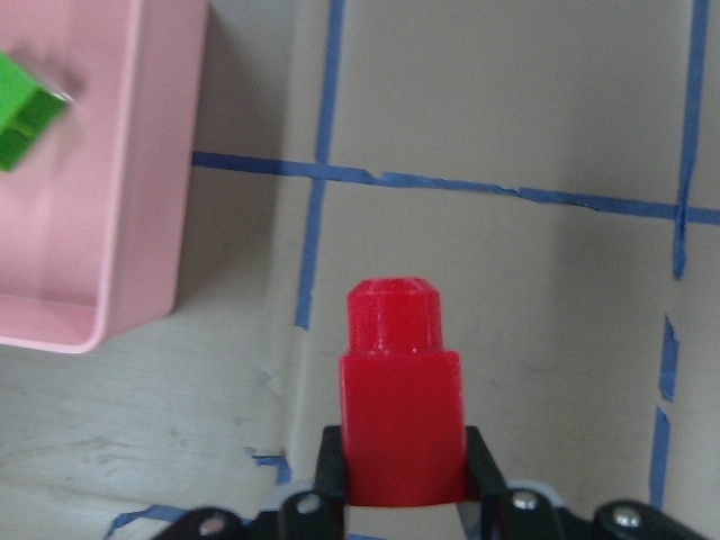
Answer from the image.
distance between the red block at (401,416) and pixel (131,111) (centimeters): 20
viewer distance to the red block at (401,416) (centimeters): 14
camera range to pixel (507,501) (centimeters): 11
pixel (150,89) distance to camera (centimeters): 27
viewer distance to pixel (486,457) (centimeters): 14
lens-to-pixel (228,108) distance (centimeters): 35
